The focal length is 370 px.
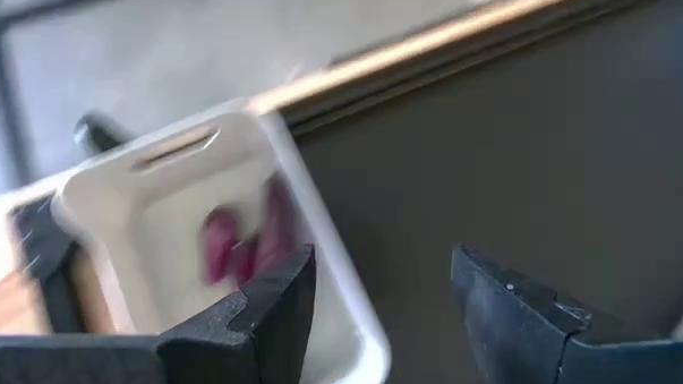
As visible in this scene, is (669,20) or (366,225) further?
(669,20)

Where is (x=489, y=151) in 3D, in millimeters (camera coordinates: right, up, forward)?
(130, 36, 317)

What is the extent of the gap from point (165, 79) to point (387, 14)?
2.633ft

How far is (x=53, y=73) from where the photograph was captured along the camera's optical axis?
1243mm

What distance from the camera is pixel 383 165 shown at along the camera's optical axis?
313mm

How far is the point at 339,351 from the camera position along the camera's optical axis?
276 millimetres

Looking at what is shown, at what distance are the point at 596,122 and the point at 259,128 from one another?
29.7cm

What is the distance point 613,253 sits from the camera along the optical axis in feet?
0.97

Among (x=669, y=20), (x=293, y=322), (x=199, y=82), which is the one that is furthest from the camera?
(x=199, y=82)

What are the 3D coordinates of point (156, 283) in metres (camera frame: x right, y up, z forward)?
(-0.142, -0.071, 0.284)

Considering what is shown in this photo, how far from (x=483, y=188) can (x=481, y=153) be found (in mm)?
32

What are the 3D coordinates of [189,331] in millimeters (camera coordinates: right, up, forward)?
(-24, -22, 58)

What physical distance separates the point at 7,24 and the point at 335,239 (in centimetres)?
162.5

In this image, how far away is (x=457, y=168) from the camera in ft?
1.03

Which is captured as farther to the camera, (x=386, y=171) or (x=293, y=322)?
(x=386, y=171)

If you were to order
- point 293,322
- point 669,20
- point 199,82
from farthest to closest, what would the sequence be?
point 199,82, point 669,20, point 293,322

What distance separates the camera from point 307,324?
3.60 inches

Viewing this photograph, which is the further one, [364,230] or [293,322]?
[364,230]

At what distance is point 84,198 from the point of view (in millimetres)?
241

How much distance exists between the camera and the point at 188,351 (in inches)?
1.53

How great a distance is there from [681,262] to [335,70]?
33.5 centimetres

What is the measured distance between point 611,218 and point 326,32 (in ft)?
3.88

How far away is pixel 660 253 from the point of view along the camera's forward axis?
0.975 ft
